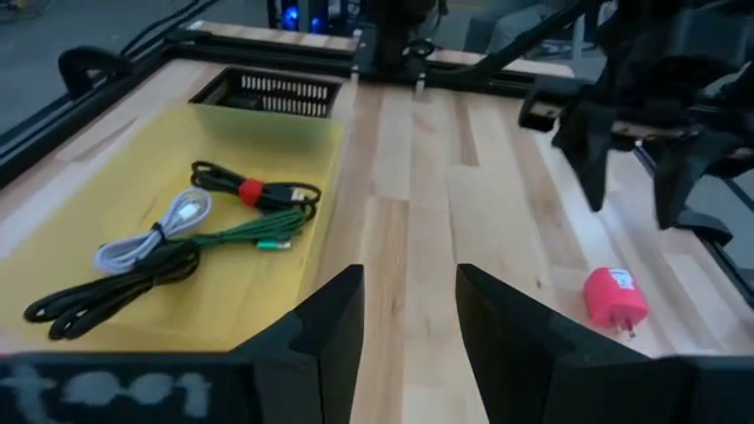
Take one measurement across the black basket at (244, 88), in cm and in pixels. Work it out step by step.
Physical size: about 14.8 cm
Edges: (208, 84), (333, 100)
Apparent size = sqrt((333 - 208)^2 + (100 - 84)^2) = 126 px
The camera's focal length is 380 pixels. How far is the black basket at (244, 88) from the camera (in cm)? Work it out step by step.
Depth = focal length * physical size / apparent size = 380 * 14.8 / 126 = 44.6 cm
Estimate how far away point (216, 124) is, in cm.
40.4
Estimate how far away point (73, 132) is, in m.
0.448
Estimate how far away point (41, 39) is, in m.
2.695
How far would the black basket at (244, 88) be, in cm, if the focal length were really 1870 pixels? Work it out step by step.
Depth = focal length * physical size / apparent size = 1870 * 14.8 / 126 = 219.7 cm
